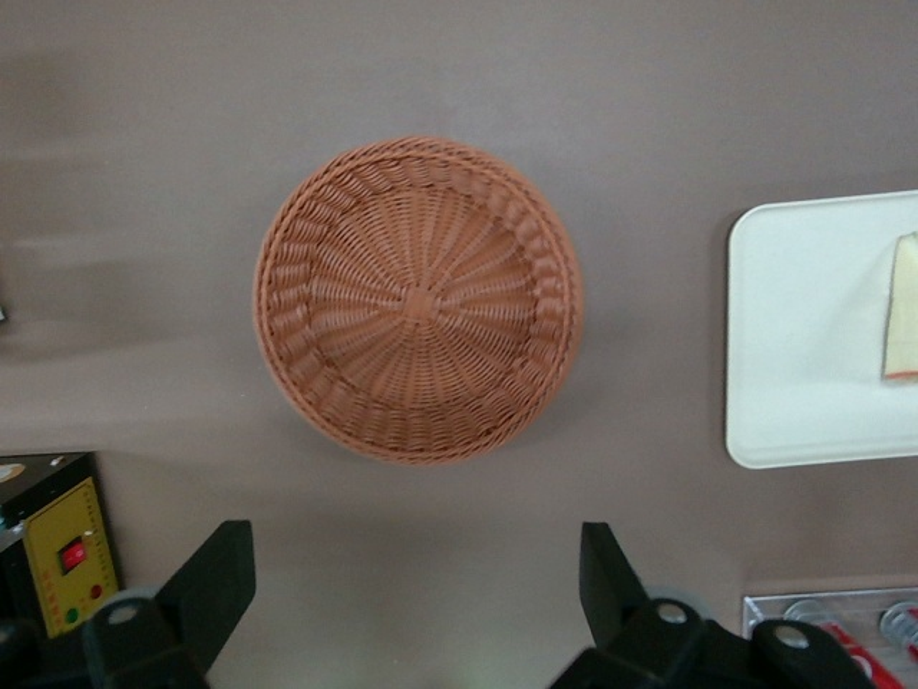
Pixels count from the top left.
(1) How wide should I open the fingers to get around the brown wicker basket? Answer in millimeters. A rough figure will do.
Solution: Approx. 288 millimetres.
